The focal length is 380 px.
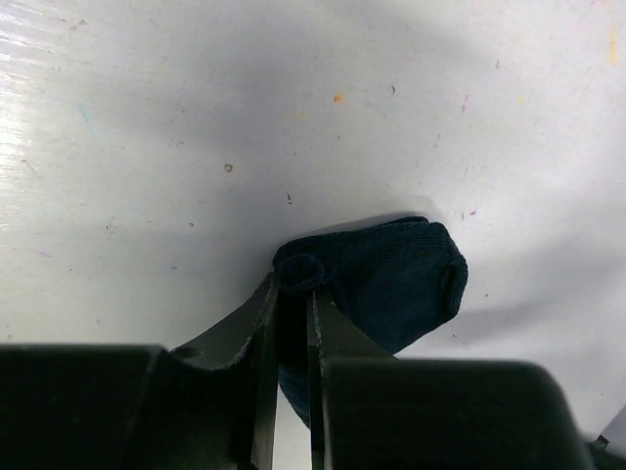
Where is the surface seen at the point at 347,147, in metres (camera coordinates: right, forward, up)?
(0.013, 0.140, 0.033)

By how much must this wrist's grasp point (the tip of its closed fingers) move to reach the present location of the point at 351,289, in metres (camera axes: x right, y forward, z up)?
(0.023, 0.012, -0.004)

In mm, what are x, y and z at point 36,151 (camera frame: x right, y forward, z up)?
(-73, 101, 23)

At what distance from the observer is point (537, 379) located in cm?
3.2

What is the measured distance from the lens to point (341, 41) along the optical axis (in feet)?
0.396

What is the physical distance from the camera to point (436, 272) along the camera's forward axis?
0.172 meters

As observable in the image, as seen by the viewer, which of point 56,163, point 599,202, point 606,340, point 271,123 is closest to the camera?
point 56,163

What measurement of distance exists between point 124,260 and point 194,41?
71 mm

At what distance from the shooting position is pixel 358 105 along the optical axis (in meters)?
0.134

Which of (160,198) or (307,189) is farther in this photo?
(307,189)

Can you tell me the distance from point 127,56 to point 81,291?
0.074 metres

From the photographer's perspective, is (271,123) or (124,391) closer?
(124,391)

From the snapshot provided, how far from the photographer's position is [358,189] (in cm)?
15.1

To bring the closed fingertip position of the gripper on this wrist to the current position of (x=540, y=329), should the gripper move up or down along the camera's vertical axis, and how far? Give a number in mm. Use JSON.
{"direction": "down", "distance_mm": 51}

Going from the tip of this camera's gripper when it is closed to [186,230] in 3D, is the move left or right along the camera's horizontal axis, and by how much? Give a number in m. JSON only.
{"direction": "left", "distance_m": 0.036}

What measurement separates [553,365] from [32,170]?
385 millimetres

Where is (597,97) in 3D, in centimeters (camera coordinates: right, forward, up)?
(14.0, 18.5, 6.8)

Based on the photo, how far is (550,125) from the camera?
0.180m

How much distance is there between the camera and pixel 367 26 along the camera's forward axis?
0.400 feet

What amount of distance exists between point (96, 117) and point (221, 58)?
3.8 cm

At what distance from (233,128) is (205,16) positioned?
0.031 m

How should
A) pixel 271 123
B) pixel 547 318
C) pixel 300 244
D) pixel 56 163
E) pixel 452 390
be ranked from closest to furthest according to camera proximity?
1. pixel 452 390
2. pixel 56 163
3. pixel 271 123
4. pixel 300 244
5. pixel 547 318

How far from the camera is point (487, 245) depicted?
204mm

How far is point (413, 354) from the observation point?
224 millimetres

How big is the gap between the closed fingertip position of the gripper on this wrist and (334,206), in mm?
33
